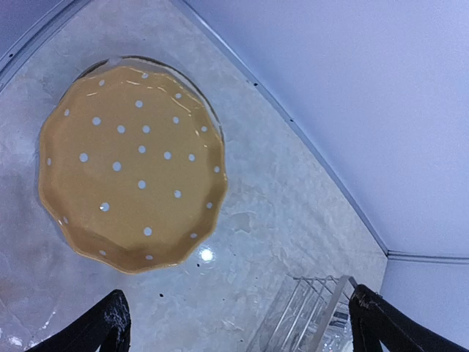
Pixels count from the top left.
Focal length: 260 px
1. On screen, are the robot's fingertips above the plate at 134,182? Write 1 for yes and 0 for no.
0.
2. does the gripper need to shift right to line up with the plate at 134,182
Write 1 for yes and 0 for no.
0
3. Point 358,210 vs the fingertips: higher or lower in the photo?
Higher.
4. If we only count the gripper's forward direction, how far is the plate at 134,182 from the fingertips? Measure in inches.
5.5 in.
